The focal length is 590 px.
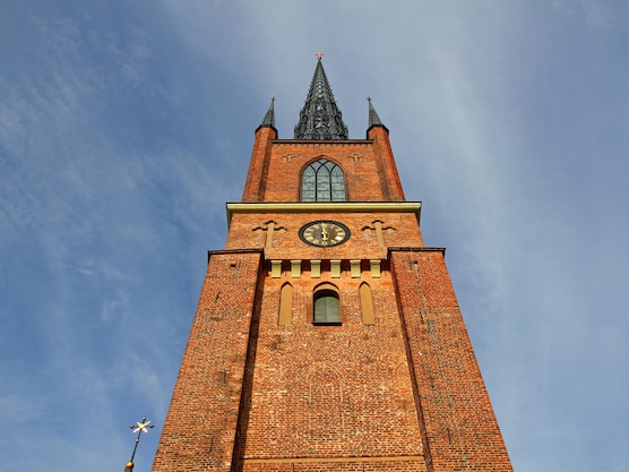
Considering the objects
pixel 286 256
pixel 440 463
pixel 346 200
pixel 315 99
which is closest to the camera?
pixel 440 463

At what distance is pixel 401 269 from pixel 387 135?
11499 millimetres

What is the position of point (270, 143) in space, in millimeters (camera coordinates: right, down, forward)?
(-1745, -3719, 23636)

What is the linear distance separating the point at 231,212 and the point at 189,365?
748 cm

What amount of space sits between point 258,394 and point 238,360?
0.79 m

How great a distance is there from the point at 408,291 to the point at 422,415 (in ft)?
12.3

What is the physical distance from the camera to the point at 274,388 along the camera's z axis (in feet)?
38.0

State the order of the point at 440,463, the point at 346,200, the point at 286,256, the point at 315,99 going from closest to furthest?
the point at 440,463, the point at 286,256, the point at 346,200, the point at 315,99

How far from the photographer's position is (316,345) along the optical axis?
499 inches

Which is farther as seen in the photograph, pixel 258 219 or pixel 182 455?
pixel 258 219

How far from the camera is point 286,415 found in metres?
11.0

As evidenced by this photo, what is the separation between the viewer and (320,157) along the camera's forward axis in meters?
22.3

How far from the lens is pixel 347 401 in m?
11.3

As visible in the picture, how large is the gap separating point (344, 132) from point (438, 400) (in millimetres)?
22766

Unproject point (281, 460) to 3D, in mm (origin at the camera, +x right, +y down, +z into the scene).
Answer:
(-573, 3845, 10116)

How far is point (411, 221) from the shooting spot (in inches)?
687

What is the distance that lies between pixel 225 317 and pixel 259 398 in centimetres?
207

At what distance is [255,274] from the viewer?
14.2 metres

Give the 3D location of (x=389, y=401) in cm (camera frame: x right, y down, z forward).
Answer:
(145, 317, 1128)

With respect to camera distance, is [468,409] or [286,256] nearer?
[468,409]

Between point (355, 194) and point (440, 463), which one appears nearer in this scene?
point (440, 463)

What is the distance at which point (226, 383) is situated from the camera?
35.5ft

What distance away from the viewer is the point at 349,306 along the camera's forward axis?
13939mm
